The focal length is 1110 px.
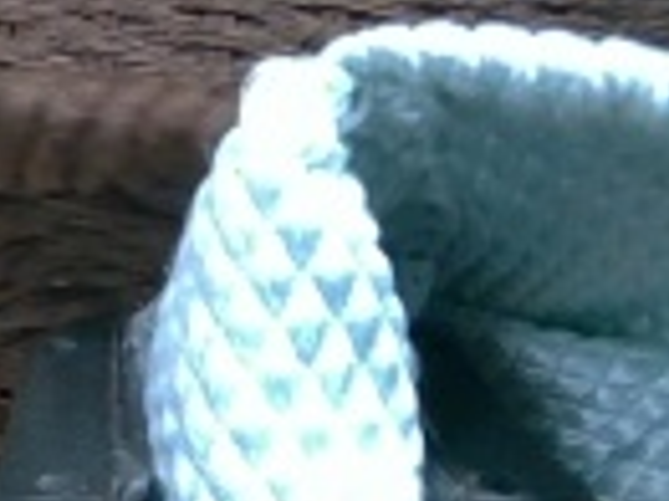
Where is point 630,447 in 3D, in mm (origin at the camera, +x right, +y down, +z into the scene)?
(22, 15, 90)

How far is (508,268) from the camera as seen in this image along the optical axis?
87 millimetres

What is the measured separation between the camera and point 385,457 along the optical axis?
72mm

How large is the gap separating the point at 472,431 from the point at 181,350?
0.023m

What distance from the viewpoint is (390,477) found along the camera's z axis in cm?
7.2

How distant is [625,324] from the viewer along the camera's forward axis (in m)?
0.086

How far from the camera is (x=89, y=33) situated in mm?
252

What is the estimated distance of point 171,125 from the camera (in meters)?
0.078

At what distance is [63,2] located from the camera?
0.840 ft

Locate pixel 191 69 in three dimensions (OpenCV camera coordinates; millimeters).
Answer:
(-32, -40, 249)

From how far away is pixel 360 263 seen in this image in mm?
72

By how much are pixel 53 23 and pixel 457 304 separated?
18.4cm

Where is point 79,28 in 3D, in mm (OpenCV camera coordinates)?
(-59, -51, 252)

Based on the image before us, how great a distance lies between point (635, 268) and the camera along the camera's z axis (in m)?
0.080
